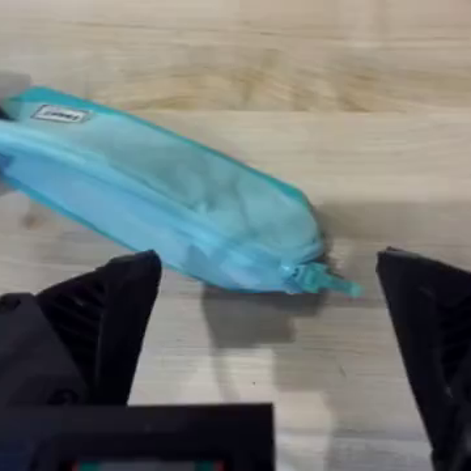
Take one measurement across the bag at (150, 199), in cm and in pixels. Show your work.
Real size ~ 7.9 cm
Endpoints: (129, 248), (180, 136)
Size in the image = sqrt((180 - 129)**2 + (248 - 136)**2) = 123 px
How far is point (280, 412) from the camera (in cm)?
33.1
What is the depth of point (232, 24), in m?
0.348
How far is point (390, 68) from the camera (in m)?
0.336
